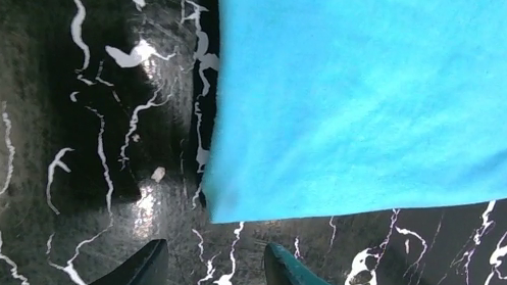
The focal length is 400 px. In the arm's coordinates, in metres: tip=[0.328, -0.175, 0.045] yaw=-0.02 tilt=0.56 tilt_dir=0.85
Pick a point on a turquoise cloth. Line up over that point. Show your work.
Turquoise cloth: at (384, 73)
Where the gripper would land: (187, 211)
Error right in the image ~ 0.088 m
Error up in the image ~ 0.058 m
Image right, in the arm's axes = (cos(yaw), sin(yaw)) = (cos(-0.02), sin(-0.02)) = (1.000, -0.020)
Image up, in the arm's axes = (-sin(yaw), cos(yaw)) = (0.020, 1.000)
Move = error right * image right + error up * image up = 0.088 * (1.000, -0.020) + 0.058 * (0.020, 1.000) = (0.089, 0.056) m
Goal = tip + move = (0.328, -0.175) + (0.089, 0.056) = (0.417, -0.119) m
Distance to move = sqrt(0.089**2 + 0.056**2) = 0.105 m
Lined up before moving (within 0.02 m)? 0.105 >= 0.02, so no
